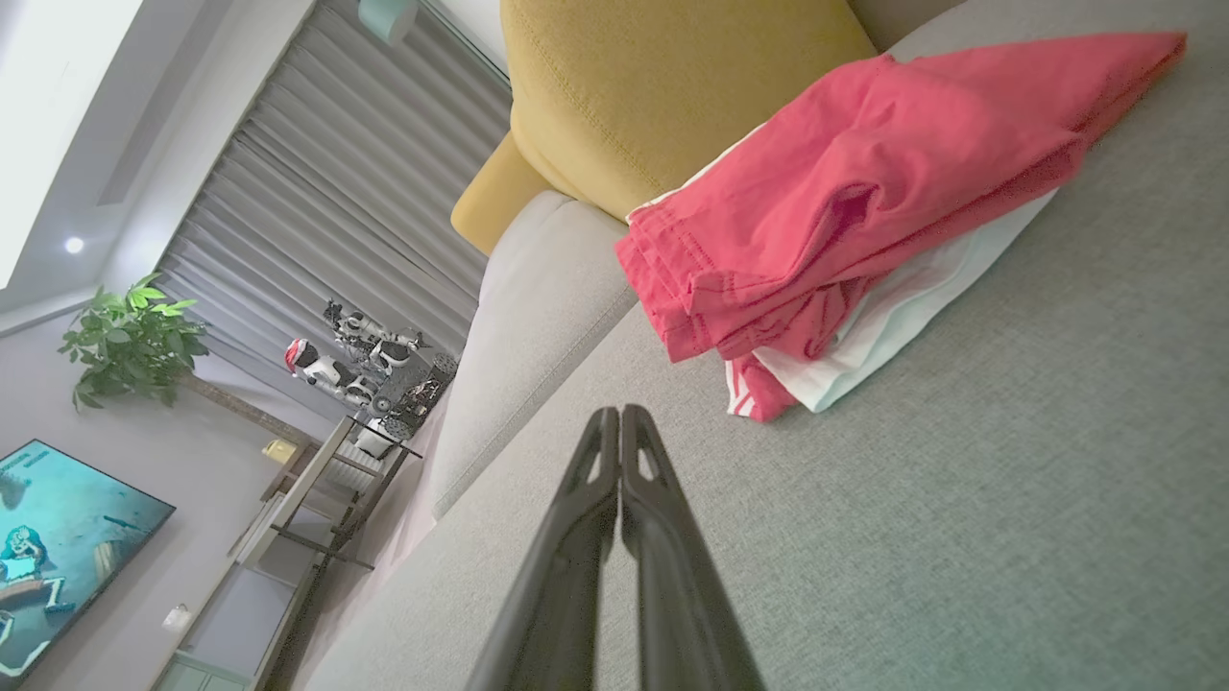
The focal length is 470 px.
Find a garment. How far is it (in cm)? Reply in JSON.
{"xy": [864, 221], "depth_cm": 16.5}
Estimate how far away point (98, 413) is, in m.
2.545
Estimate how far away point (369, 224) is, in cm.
345.1
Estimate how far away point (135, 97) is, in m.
2.519
